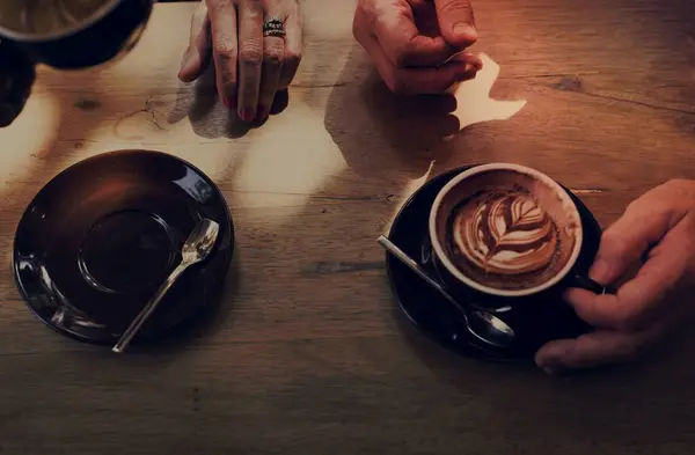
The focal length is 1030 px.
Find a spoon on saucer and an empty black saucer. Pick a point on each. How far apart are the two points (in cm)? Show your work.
Spoon on saucer: at (472, 317), depth ≈ 67.3 cm
Empty black saucer: at (119, 246), depth ≈ 71.4 cm
Gap in the image plane ≈ 24.3 cm
Depth gap = 71.4 − 67.3 = 4.1 cm
Total distance = √(gap in the image plane² + depth gap²) = √(24.3² + 4.1²) = 24.6 cm
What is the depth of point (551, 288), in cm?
64.3
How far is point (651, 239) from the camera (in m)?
0.68
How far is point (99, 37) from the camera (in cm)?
63.9
